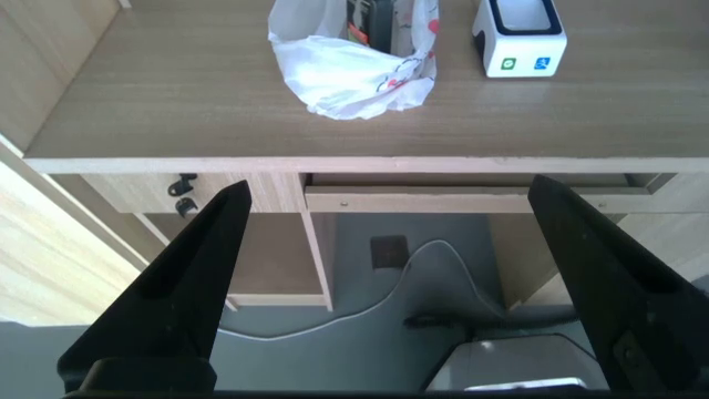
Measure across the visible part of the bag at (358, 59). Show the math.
Real span ≈ 20.1 cm
Opposite edges: (277, 59), (434, 59)
Span in the image = 434 − 277 = 157 px
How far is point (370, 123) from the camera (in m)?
0.452
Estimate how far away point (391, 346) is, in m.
0.967
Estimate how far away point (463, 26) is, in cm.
57.0
